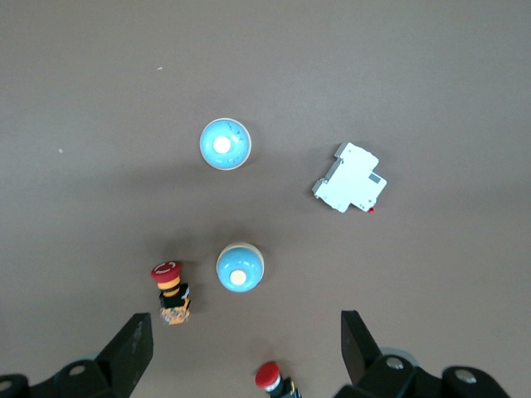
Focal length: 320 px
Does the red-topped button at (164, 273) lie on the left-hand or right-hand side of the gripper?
left
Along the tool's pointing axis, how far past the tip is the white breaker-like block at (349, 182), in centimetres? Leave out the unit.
22.5
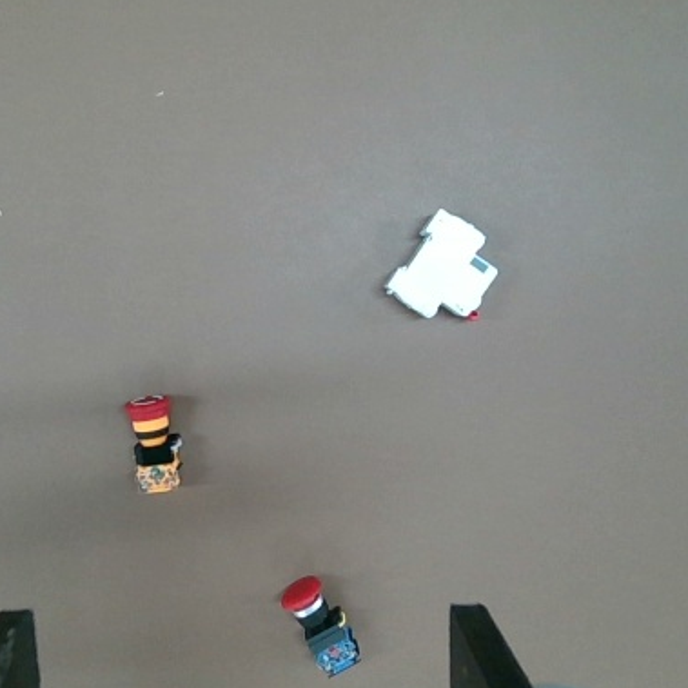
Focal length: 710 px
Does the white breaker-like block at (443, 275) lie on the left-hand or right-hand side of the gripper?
right
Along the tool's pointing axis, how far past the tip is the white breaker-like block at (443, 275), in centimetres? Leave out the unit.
39.5
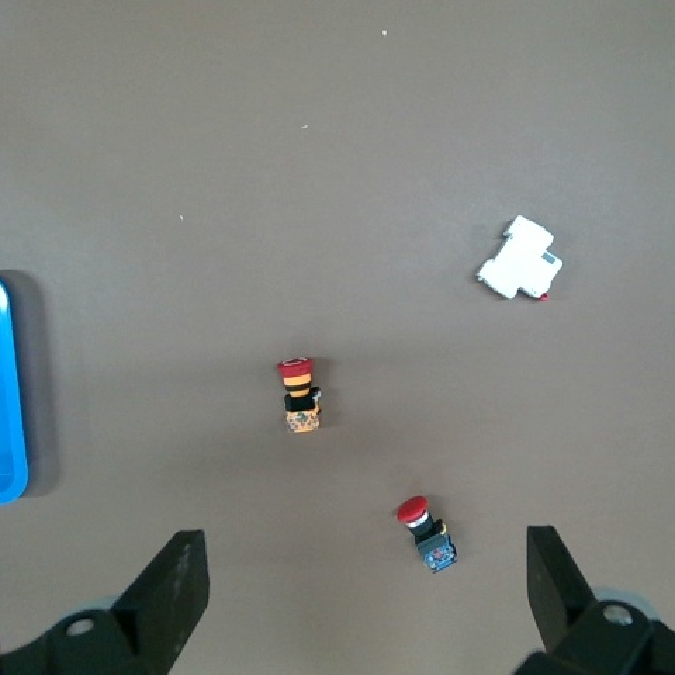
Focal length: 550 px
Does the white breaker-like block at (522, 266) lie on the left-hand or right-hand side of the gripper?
right
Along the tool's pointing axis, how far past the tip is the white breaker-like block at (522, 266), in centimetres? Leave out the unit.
40.3
